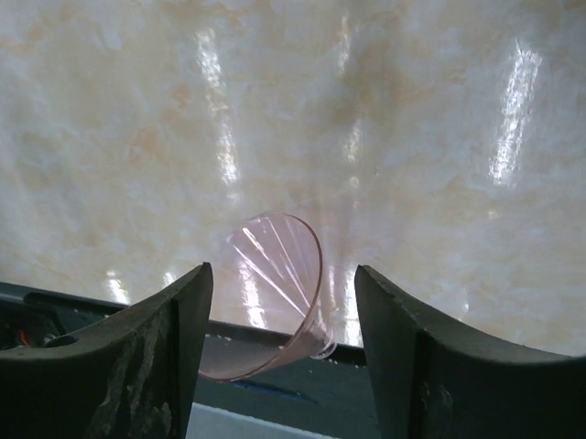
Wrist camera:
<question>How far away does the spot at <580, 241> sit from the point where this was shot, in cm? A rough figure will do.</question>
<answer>Approximately 21 centimeters.</answer>
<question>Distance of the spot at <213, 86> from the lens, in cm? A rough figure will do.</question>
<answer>Approximately 22 centimeters.</answer>
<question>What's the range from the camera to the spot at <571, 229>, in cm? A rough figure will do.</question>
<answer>Approximately 21 centimeters.</answer>
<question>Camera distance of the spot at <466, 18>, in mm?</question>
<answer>Approximately 170 millimeters.</answer>
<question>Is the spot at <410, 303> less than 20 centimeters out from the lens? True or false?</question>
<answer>True.</answer>
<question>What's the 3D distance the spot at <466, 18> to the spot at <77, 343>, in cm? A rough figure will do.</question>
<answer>Approximately 20 centimeters.</answer>
